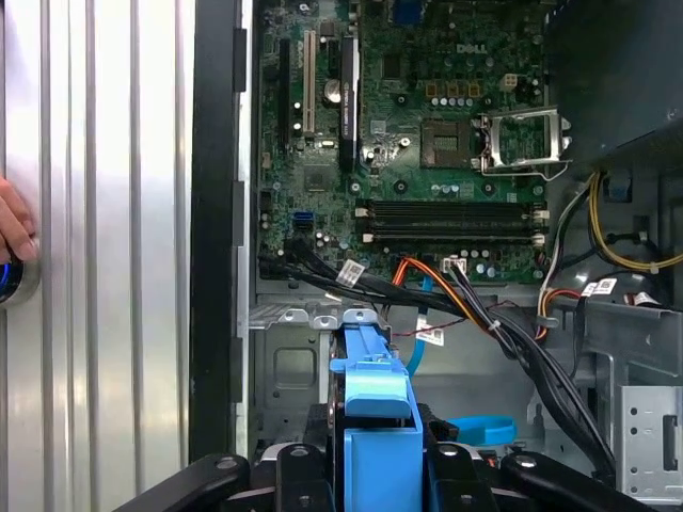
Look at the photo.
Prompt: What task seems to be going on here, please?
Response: A gripper seems to be handling a blue plastic part while assembling or disassembling a desktop computer.

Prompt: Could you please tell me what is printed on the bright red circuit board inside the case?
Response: The board is green; it says DELL.

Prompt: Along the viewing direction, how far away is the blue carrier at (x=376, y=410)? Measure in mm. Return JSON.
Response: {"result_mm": 114}

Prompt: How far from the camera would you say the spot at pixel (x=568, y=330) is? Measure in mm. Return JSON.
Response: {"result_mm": 322}

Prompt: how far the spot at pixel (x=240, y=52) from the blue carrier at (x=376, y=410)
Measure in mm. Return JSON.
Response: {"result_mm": 178}

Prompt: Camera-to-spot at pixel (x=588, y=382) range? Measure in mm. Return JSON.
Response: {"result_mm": 361}

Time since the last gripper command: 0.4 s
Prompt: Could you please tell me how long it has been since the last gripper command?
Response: 0.4 s

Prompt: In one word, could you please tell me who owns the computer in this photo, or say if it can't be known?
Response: Unknown

